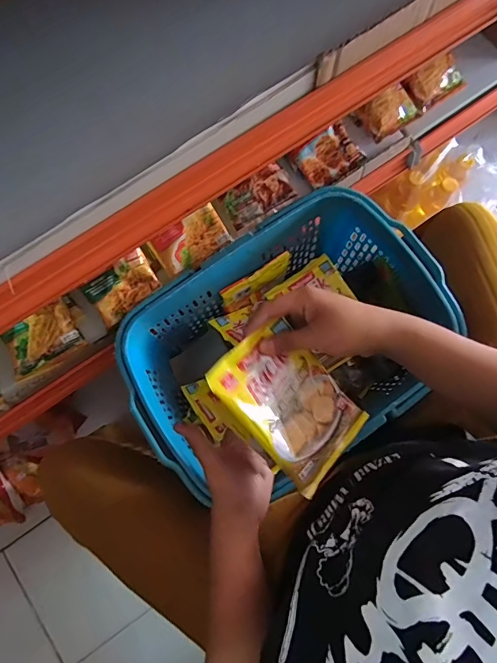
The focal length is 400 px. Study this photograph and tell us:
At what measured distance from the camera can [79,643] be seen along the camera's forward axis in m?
0.940

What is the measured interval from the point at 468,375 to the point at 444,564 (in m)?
0.181

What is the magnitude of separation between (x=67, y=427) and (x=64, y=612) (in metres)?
0.473

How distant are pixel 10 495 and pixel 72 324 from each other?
1.698 feet

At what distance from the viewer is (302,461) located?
354 mm

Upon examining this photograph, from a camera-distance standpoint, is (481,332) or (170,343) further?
(170,343)

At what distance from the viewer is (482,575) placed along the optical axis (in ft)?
0.654

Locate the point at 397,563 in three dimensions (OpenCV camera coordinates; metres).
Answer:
(0.088, 0.137, 0.238)

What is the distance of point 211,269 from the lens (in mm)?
516

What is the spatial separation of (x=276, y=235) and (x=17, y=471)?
72.4 cm

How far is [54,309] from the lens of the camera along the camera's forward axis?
519 millimetres

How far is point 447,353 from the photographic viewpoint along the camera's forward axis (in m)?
0.349

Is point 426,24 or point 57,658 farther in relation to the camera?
point 57,658

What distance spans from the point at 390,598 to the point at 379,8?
0.512m

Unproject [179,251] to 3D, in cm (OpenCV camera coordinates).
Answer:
(-9.1, -10.6, 53.4)

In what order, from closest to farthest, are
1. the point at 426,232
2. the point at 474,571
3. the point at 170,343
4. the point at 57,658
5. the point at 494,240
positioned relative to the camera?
the point at 474,571
the point at 494,240
the point at 426,232
the point at 170,343
the point at 57,658

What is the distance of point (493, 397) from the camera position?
0.341 m

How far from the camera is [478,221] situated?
1.750ft

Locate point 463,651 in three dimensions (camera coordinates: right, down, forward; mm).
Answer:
(95, 141, 178)

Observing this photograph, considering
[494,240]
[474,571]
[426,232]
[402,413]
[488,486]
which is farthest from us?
[426,232]

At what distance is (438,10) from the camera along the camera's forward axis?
1.054 feet

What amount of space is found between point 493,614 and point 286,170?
1.726ft

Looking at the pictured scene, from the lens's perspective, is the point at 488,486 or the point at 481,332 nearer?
the point at 488,486
